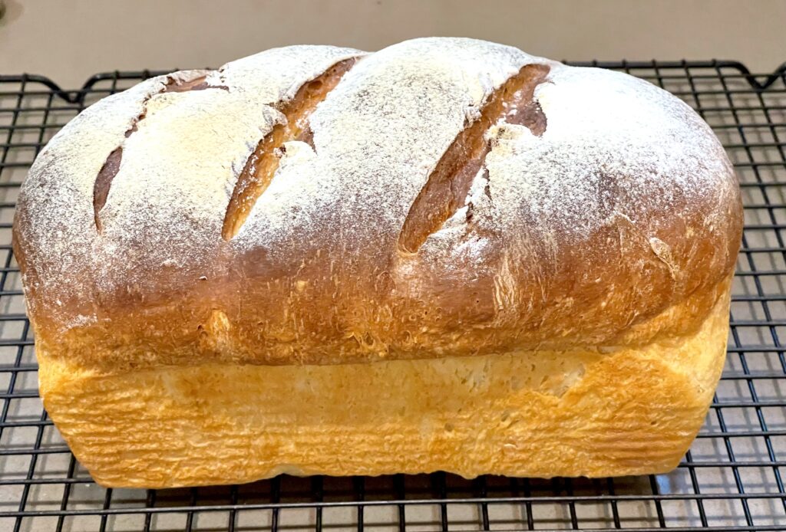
- Please report the distance between the lens and the rounded crust dome.
(1) 197 cm
(2) 110 cm
(3) 34 cm
(4) 61 cm
- 3
- Tell me the actual length of the rounded crust dome.
(1) 45 cm
(2) 168 cm
(3) 87 cm
(4) 24 cm
- 4
